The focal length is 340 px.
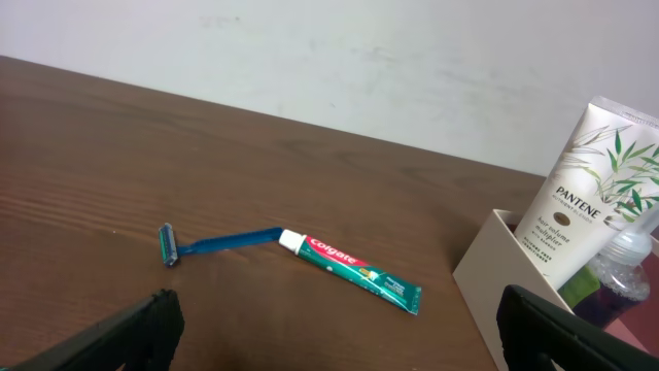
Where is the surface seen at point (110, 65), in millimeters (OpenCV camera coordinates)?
(-378, -206, 564)

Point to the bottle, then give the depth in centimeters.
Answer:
[623, 270], 25.4 centimeters

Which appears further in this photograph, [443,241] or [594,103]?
[443,241]

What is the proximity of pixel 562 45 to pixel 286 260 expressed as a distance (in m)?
0.554

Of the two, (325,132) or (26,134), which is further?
(325,132)

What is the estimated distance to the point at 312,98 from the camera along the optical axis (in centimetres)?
59.0

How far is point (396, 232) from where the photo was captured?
40.6 centimetres

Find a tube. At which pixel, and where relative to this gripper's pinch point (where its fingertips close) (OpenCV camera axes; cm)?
[354,270], offset (2.2, 4.5, 22.0)

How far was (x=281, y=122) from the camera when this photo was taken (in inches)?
23.30

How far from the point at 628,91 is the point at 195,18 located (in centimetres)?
73.9

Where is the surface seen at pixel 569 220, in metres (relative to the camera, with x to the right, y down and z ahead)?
(0.177, 0.025, 0.247)

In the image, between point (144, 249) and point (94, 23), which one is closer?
point (144, 249)

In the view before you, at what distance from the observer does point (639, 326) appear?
1.114 feet

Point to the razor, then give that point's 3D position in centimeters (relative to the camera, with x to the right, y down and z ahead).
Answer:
(206, 245), at (-11.9, 5.6, 31.5)

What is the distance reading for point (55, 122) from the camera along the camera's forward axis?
17.01 inches

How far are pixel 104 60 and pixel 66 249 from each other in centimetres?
41.9

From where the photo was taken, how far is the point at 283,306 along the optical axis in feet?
0.929

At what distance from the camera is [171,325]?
9.0 centimetres

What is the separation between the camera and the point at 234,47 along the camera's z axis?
0.546m

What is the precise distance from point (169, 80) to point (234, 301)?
45.6 centimetres
